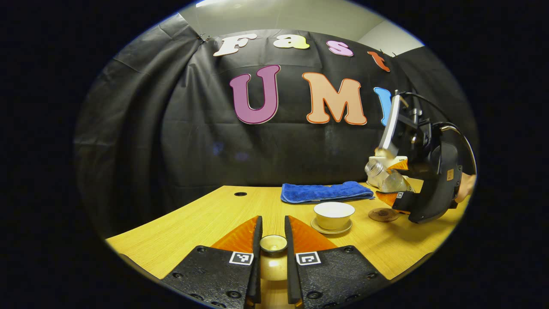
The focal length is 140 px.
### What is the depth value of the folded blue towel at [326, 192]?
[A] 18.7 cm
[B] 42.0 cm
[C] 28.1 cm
[B]

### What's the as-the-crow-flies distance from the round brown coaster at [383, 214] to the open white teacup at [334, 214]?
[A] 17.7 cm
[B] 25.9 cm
[A]

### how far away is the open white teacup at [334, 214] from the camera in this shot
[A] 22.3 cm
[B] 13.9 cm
[A]

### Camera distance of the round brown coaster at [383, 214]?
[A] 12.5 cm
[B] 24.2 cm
[B]

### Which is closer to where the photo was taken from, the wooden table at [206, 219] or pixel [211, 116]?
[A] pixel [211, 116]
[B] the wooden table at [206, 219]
[B]

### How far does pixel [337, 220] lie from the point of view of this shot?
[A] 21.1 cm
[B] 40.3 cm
[A]

